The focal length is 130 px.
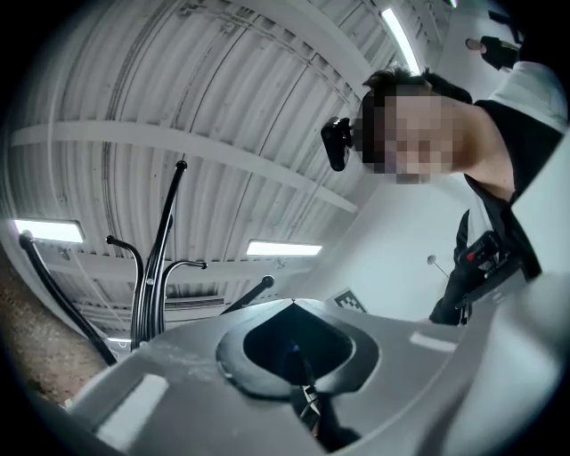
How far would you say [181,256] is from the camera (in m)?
1.656

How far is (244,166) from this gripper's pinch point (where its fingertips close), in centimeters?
131.5

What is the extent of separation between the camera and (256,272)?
2.333m

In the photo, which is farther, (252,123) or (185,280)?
(185,280)

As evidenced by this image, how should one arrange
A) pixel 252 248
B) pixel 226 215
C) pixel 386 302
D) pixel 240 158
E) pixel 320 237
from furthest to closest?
pixel 320 237 > pixel 386 302 > pixel 226 215 > pixel 252 248 > pixel 240 158

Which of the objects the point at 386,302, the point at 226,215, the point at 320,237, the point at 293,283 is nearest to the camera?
the point at 226,215

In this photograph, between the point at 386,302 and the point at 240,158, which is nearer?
the point at 240,158

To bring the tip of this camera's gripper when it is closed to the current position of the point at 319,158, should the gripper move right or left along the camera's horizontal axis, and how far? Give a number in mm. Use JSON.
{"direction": "right", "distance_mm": 398}

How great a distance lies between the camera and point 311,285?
3.199 m

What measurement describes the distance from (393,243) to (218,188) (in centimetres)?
270.6

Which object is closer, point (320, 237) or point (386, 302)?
point (386, 302)

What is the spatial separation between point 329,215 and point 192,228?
2372 millimetres

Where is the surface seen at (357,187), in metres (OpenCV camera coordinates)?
(1.323, -0.906, 2.422)

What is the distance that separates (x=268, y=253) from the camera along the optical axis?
5.155 feet

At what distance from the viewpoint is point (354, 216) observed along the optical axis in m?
2.471

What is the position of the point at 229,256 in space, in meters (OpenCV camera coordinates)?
(-1.021, 0.382, 2.113)

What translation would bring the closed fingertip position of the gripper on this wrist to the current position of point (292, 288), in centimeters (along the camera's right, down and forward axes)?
(4.9, 151.4, 356.1)

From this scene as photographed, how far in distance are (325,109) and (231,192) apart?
1.572 m

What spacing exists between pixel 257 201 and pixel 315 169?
955 millimetres

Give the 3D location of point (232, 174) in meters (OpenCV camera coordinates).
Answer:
(-0.647, -0.665, 1.371)

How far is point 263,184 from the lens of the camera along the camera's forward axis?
1.631 metres

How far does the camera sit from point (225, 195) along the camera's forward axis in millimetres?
1485

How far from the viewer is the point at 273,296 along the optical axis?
400.4 cm

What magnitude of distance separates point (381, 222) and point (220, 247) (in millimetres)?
2714

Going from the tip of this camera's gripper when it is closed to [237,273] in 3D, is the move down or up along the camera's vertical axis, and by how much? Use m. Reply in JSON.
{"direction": "down", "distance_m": 0.628}

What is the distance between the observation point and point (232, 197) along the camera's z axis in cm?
153.6

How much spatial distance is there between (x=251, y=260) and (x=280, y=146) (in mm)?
1959
